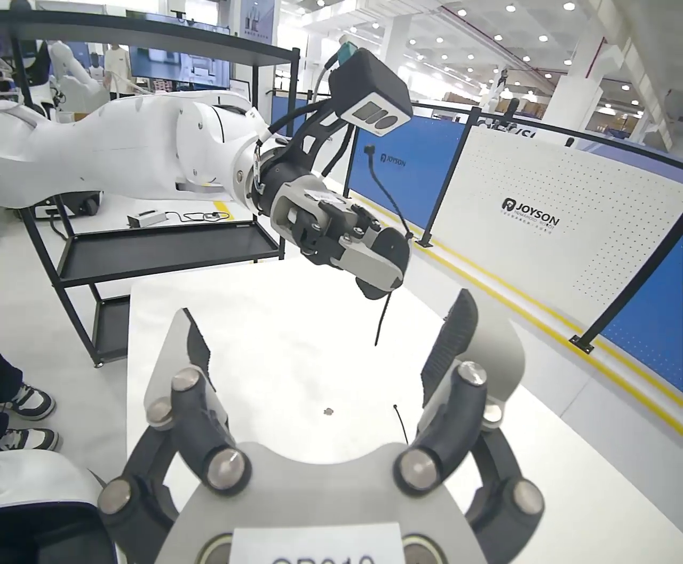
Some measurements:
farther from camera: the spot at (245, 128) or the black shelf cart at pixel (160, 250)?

the black shelf cart at pixel (160, 250)

